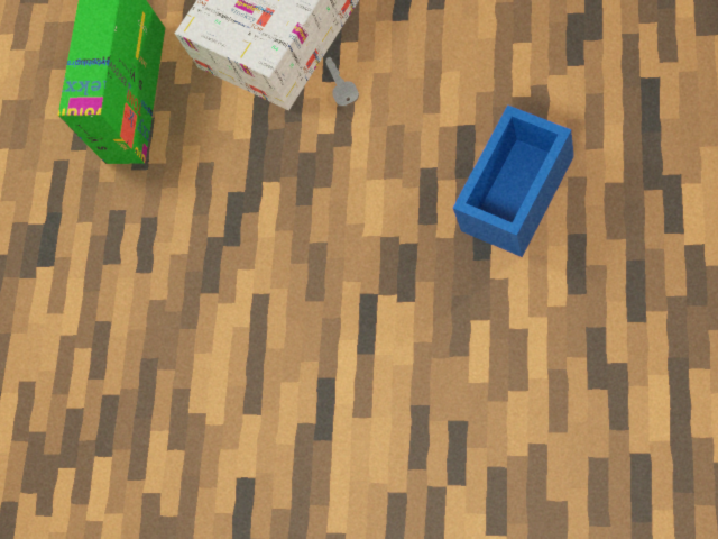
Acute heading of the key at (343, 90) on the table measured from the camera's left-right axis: 67 degrees
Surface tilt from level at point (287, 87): 90 degrees
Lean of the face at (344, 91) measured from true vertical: 90 degrees
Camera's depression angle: 67 degrees
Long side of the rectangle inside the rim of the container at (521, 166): 87 mm
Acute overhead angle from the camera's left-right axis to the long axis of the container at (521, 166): 61 degrees
